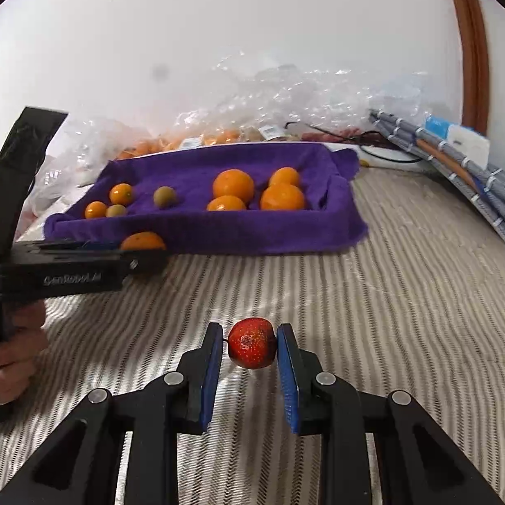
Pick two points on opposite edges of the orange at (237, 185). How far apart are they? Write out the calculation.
True size ≈ 4.2 cm
Edges: (214, 181), (254, 189)
Size in the image = √((254 - 214)² + (189 - 181)²) = 41 px
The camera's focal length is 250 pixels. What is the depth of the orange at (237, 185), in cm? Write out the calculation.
Depth = focal length · true size / size in the image = 250 · 4.2 / 41 = 25.6 cm
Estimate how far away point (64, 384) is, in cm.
12.9
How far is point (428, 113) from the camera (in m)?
0.36
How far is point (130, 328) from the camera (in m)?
0.17
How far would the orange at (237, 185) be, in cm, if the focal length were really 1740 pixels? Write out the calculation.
Depth = focal length · true size / size in the image = 1740 · 4.2 / 41 = 178.2 cm
